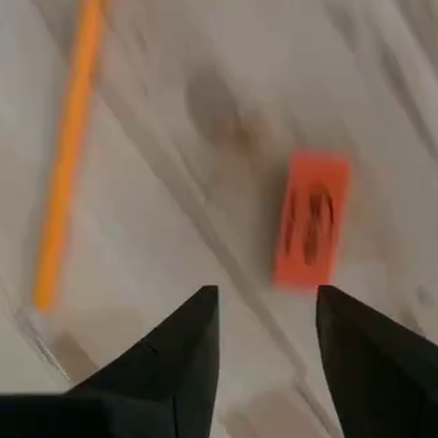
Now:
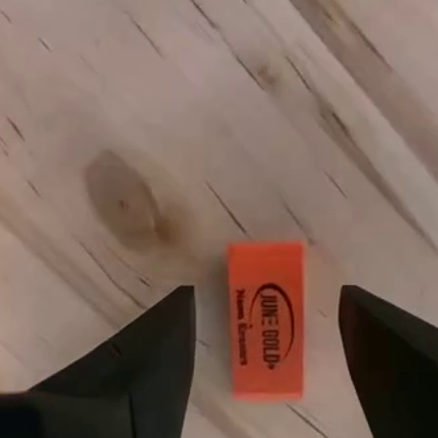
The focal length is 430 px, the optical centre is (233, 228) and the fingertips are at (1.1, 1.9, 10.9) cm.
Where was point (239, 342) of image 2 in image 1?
[286, 237]
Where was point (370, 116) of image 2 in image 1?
[421, 66]
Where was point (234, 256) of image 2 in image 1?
[294, 166]
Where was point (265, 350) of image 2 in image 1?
[306, 244]
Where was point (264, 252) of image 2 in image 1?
[318, 166]
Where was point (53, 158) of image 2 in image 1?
[165, 69]
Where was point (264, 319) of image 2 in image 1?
[309, 219]
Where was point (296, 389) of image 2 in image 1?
[323, 282]
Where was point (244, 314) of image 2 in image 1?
[294, 214]
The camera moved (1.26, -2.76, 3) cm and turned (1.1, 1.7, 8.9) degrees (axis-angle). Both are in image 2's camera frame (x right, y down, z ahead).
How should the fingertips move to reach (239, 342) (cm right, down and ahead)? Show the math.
Same point in image 1: (286, 237)
Lens distortion: small
With the camera's turn undone = (286, 237) rotated by (-1.1, -1.7, -8.9) degrees = (275, 238)
Parallax in y = 238 - 342 = -104 px
Pixels from centre = 238 - 228 = 10 px
Depth = (focal length · move down - pixels from centre · move ahead) / parallax = (430 · (-2.76) - 10 · 3) / (-104) = (-1186.8 - 30) / (-104) = -1216.8 / (-104) = 11.7 cm
Right of the camera = (x - centre x) · depth / focal length = (239 - 233) · 11.7 / 430 = 0.2 cm
Down from the camera = (y - centre y) · depth / focal length = (342 - 228) · 11.7 / 430 = 3.1 cm
Offset = (right, down, depth) - fingertips = (0.2, 3.1, 11.7) - (1.1, 1.9, 10.9) = (-0.9, 1.2, 0.8) cm
Would the fingertips close on that exact spot? maybe
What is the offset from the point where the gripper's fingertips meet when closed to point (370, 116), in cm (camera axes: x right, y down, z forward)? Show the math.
Same point in image 1: (421, 66)
Lens distortion: small
With the camera's turn undone = (421, 66) rotated by (-1.1, -1.7, -8.9) degrees = (379, 52)
Parallax in y = 52 - 116 = -64 px
Pixels from centre = 52 - 228 = -176 px
Depth = (focal length · move down - pixels from centre · move ahead) / parallax = (430 · (-2.76) - (-176) · 3) / (-64) = (-1186.8 - (-528)) / (-64) = -658.8 / (-64) = 10.3 cm
Right of the camera = (x - centre x) · depth / focal length = (370 - 233) · 10.3 / 430 = 3.3 cm
Down from the camera = (y - centre y) · depth / focal length = (116 - 228) · 10.3 / 430 = -2.7 cm
Offset = (right, down, depth) - fingertips = (3.3, -2.7, 10.3) - (1.1, 1.9, 10.9) = (2.2, -4.6, -0.6) cm
Would the fingertips close on that exact spot? no
